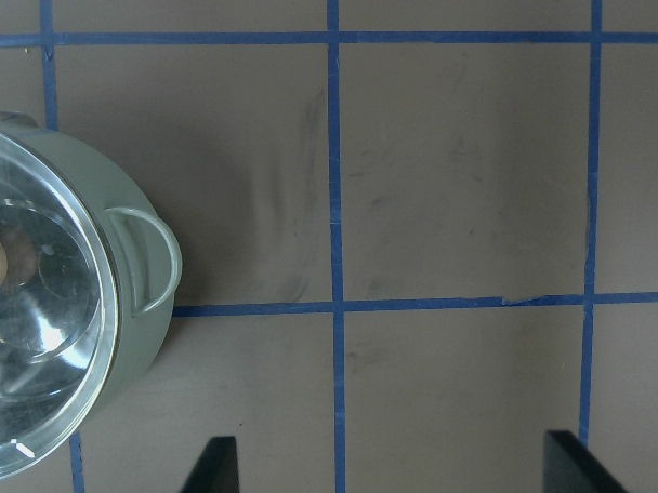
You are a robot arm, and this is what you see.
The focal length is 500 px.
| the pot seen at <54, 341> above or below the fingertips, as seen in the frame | above |
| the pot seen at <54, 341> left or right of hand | left |
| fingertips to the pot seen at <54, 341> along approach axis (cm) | 24 |
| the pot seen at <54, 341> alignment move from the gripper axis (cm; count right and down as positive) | [-25, 3] |
